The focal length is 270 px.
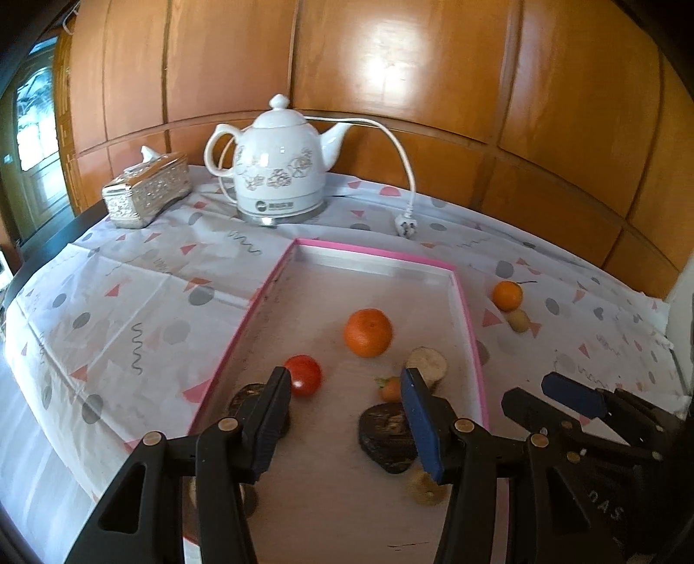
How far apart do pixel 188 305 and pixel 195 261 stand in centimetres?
8.2

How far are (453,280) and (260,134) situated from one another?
31.4cm

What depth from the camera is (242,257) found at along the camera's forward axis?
304mm

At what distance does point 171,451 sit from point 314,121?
523mm

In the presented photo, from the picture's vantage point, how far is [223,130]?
311mm

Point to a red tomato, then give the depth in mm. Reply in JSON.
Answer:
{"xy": [303, 375], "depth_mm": 177}

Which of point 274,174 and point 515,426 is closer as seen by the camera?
point 515,426

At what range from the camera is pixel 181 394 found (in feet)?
0.57

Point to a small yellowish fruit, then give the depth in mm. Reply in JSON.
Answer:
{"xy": [518, 321], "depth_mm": 252}

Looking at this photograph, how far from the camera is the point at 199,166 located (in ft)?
1.72

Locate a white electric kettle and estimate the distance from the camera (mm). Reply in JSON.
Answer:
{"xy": [279, 168], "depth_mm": 320}

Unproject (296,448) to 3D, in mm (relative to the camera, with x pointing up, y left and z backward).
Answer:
(-97, 31, -156)

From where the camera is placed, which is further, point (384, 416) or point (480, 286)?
point (480, 286)

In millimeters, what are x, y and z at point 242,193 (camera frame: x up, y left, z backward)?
(162, 151, -352)

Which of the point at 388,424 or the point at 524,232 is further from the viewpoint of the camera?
the point at 524,232

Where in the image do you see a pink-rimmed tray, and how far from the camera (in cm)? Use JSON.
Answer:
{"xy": [467, 332], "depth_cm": 21.5}

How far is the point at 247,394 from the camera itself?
0.16m

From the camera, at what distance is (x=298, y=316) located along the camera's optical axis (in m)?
0.24

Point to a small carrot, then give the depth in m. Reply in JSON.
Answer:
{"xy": [390, 388], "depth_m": 0.175}

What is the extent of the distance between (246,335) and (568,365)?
357mm

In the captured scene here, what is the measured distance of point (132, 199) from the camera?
32.5 centimetres

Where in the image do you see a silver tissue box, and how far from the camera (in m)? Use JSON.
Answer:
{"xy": [146, 193], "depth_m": 0.349}

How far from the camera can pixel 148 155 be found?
35.3 cm
